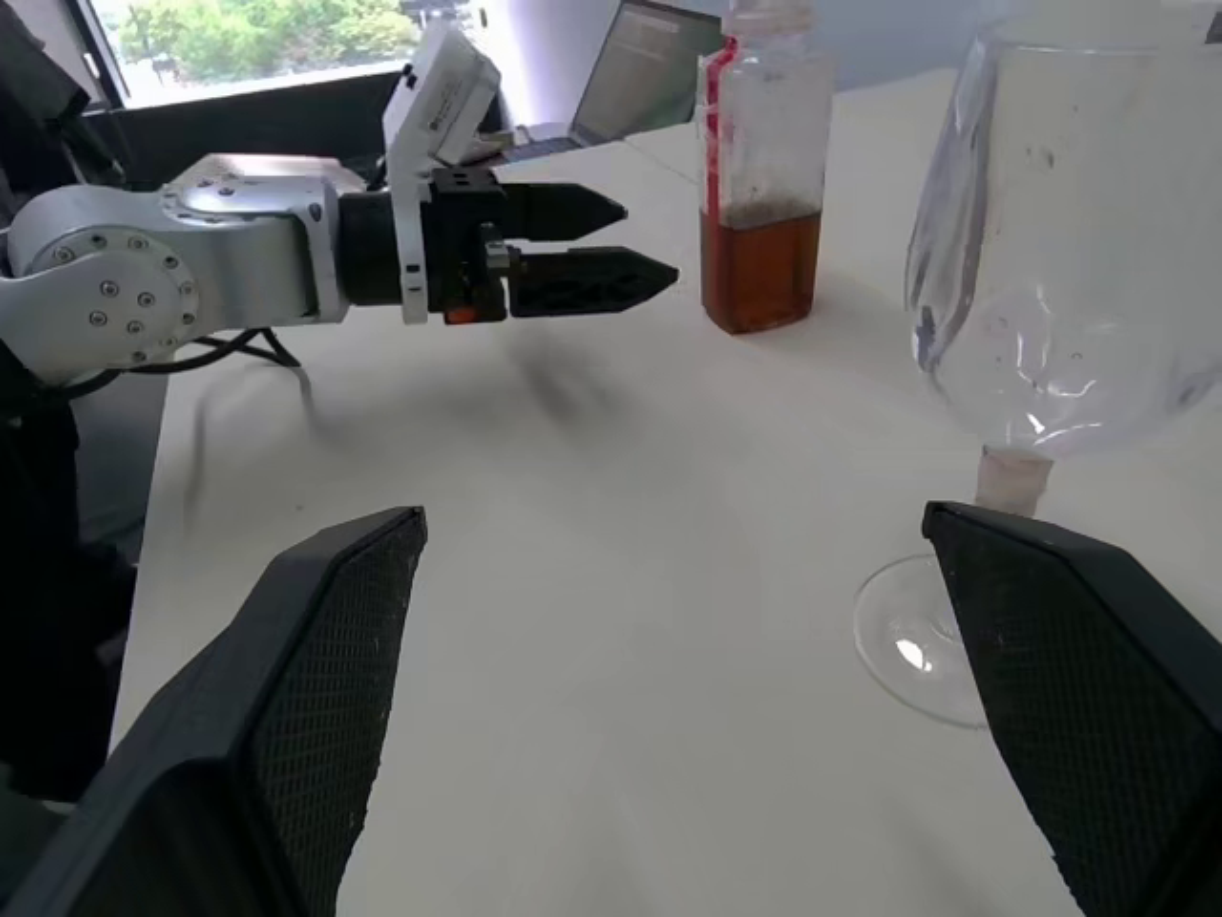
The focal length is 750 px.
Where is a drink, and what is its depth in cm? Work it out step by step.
Location: (757, 276)
Endpoints: (703, 274), (814, 274)
Apparent size = 814 - 703 = 111 px
Physical size ~ 5.9 cm
Distance from the camera = focal length * physical size / apparent size = 750 * 5.9 / 111 = 39.9 cm
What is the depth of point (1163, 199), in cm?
13.3
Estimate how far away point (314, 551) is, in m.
0.08
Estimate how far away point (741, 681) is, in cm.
23.0
